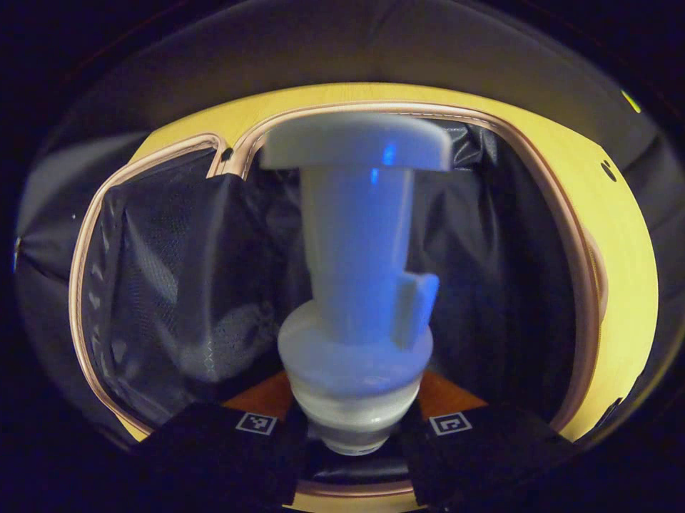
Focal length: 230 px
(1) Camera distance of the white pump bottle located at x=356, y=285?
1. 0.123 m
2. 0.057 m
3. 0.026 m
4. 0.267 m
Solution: 2. 0.057 m
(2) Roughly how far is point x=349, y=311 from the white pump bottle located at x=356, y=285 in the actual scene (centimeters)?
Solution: 1.0 cm
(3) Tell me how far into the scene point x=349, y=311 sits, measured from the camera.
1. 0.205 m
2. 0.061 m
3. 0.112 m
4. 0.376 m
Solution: 2. 0.061 m
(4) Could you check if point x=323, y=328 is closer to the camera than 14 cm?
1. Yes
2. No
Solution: 1. Yes
